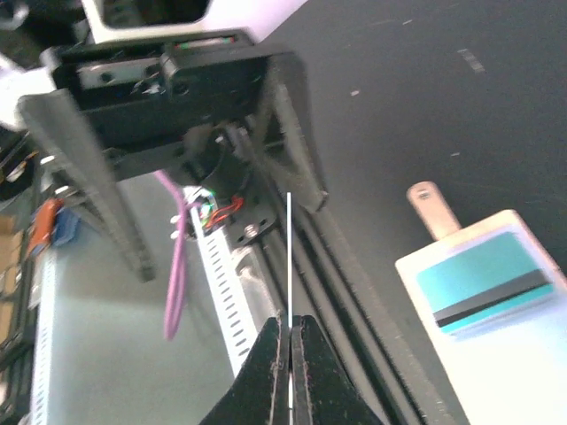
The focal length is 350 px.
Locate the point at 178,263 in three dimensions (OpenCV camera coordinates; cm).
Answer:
(-13.6, 6.7, 46.5)

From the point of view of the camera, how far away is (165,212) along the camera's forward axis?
545mm

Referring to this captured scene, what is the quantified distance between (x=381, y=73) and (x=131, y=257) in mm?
392

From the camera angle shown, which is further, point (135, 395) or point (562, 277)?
point (135, 395)

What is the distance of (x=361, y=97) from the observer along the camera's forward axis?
0.426 meters

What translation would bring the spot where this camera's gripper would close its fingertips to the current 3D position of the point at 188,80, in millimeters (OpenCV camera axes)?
(-46, -96, 66)

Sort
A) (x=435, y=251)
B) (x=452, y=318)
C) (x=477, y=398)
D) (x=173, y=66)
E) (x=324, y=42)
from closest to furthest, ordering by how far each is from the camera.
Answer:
(x=173, y=66) → (x=477, y=398) → (x=452, y=318) → (x=435, y=251) → (x=324, y=42)

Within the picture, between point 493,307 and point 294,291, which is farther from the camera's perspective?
point 294,291

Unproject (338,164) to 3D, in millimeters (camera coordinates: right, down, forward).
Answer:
(69, -57, 404)

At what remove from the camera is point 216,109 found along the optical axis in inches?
7.70

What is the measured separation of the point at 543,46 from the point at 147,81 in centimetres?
36.9

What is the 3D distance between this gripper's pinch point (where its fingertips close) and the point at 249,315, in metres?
0.301

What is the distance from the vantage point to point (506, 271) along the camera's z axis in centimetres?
26.7

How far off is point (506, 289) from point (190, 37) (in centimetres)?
27.7

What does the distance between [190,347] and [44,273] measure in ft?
1.449

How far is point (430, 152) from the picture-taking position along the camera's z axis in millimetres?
348

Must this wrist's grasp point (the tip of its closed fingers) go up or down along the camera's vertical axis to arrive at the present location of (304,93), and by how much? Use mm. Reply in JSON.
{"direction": "up", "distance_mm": 96}

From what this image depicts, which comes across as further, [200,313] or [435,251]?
[200,313]

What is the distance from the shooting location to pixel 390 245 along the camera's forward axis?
332 millimetres

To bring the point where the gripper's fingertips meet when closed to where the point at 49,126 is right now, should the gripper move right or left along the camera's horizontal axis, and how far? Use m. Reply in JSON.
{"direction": "left", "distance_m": 0.088}

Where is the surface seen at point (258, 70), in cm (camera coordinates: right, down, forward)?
(-1.1, -7.5, 18.0)

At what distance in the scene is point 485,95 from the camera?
341mm

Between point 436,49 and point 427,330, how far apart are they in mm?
312

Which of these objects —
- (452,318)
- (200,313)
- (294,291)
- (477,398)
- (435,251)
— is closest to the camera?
(477,398)

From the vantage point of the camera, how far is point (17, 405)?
528 mm

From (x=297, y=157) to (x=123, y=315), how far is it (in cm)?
43.6

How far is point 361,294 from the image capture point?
328 mm
